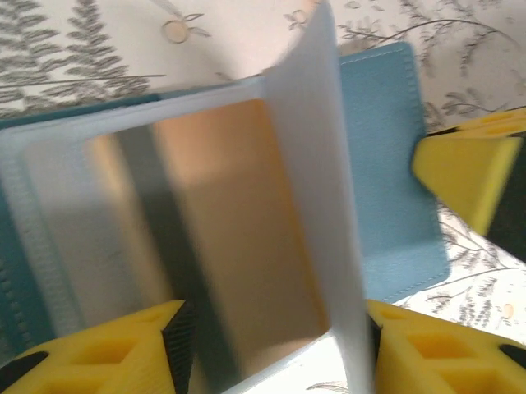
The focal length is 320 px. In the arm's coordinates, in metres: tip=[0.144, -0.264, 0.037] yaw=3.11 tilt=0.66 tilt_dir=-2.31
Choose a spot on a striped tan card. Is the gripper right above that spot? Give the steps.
Striped tan card: pixel (222, 238)
Spot straight below the gripper: (240, 294)
Gap right in the image: about -0.007 m
Gap up in the image: about 0.021 m
Image right, in the arm's axes = (cos(yaw), sin(yaw)) = (cos(3.11), sin(3.11)) = (-1.000, 0.032)
Image up, in the arm's axes = (-sin(yaw), cos(yaw)) = (-0.032, -1.000)
Move = gap right * image right + gap up * image up = -0.007 * (-1.000, 0.032) + 0.021 * (-0.032, -1.000) = (0.006, -0.021) m
New position = tip + move = (0.144, -0.264) + (0.006, -0.021) = (0.150, -0.285) m
Length of the move = sqrt(0.006^2 + (-0.021)^2) = 0.022 m
Lined up (within 0.02 m)? 0.022 >= 0.02, so no
